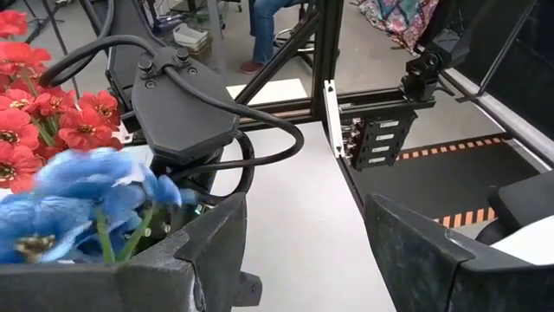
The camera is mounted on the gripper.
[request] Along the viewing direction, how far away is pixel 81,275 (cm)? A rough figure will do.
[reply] 3 cm
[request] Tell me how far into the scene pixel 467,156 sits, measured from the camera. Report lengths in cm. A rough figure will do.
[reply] 168 cm
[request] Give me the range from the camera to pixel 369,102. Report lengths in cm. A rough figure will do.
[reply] 67 cm
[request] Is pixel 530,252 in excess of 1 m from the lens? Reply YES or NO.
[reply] NO
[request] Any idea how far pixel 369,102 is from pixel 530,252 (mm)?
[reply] 471 mm
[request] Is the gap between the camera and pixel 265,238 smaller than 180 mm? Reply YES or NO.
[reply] NO
